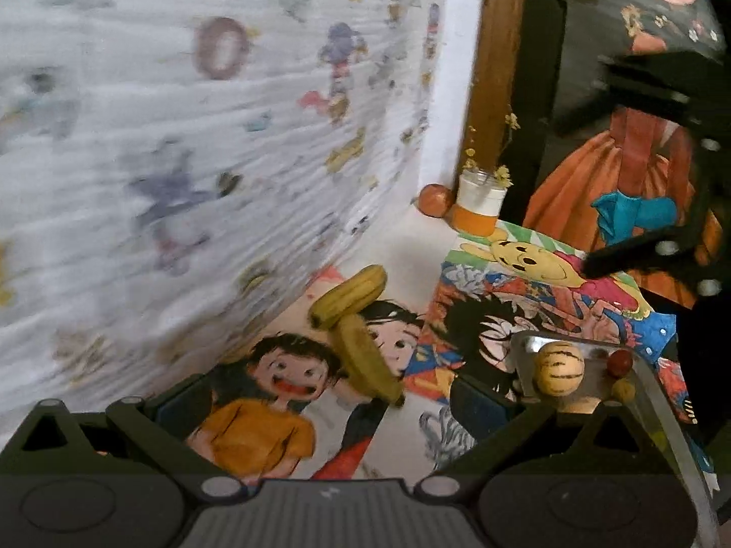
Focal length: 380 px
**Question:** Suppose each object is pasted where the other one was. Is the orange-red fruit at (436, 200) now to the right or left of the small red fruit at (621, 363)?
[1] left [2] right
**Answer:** [2] right

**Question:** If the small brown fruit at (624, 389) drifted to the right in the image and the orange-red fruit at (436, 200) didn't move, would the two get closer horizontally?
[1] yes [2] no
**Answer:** [2] no

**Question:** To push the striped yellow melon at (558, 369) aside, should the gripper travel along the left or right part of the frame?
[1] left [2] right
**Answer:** [2] right

